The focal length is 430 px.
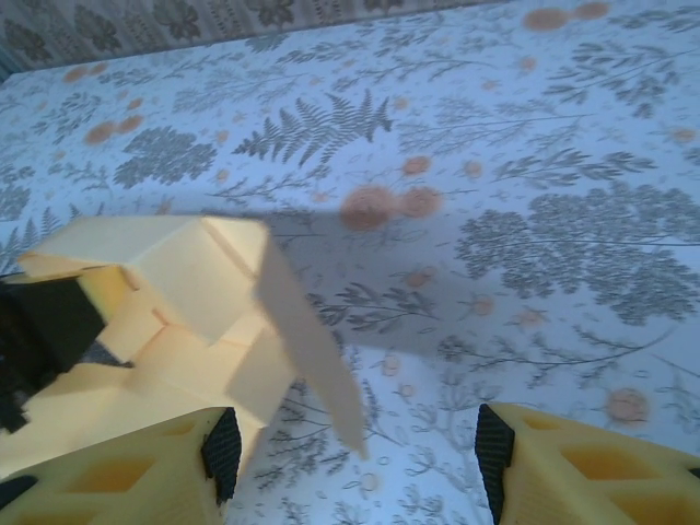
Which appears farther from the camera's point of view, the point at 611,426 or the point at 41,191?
the point at 41,191

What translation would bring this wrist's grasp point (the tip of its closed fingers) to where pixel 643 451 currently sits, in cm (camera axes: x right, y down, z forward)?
(4.5, -0.5, -2.6)

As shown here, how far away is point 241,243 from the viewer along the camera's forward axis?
0.597 feet

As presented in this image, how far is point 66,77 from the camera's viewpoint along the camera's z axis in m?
0.605

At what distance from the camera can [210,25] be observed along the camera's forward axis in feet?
1.867

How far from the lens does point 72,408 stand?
0.905 feet

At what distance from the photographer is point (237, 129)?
0.437 m

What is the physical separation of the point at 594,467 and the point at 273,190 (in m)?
0.338

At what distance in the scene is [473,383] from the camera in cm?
24.9

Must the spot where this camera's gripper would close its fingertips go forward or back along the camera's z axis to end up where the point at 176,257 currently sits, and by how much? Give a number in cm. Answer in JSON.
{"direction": "forward", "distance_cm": 8.0}

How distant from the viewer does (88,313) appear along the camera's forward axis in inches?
10.20

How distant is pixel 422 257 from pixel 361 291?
4.9 centimetres

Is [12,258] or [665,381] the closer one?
[665,381]

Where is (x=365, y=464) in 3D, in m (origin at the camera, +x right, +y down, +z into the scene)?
(0.007, 0.114, 0.241)

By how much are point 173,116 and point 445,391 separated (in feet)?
1.381

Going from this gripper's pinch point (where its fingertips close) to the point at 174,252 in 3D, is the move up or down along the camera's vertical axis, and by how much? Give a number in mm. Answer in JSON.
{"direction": "up", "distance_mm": 40}

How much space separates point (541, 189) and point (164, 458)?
0.304 metres

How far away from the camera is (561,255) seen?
0.910 feet

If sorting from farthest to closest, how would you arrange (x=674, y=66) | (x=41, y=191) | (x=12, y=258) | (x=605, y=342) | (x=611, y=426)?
1. (x=41, y=191)
2. (x=12, y=258)
3. (x=674, y=66)
4. (x=605, y=342)
5. (x=611, y=426)

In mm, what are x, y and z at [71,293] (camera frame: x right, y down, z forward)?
(-167, 19, 250)

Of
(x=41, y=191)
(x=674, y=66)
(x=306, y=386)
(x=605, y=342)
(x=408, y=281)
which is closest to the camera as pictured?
(x=605, y=342)

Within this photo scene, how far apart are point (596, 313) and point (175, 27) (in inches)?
24.47

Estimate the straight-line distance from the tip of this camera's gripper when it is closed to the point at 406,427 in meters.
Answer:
0.167

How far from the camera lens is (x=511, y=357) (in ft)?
0.827

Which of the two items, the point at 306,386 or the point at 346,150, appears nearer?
the point at 306,386

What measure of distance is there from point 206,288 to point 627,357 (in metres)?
0.226

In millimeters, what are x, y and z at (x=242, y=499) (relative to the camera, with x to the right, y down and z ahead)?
(-65, 138, 247)
